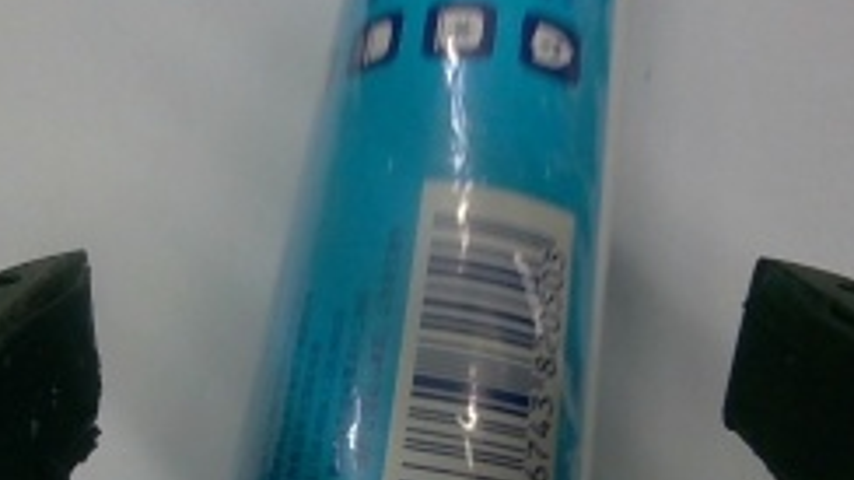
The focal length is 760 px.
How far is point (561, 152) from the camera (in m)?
0.123
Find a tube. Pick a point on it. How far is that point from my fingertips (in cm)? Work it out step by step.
Where the fingertips would meet: pixel (394, 303), depth: about 11.2 cm
Tube: pixel (470, 103), depth: about 12.3 cm
Ahead = object depth - fingertip depth = 12.3 - 11.2 = 1.1 cm
Right of the fingertips: about 1.3 cm
Down from the fingertips: about -3.2 cm
Total distance = sqrt(ahead^2 + right^2 + down^2) = sqrt(1.1^2 + 1.3^2 + (-3.2)^2) = 3.6 cm
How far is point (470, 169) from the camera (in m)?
0.119
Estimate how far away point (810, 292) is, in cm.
7.7
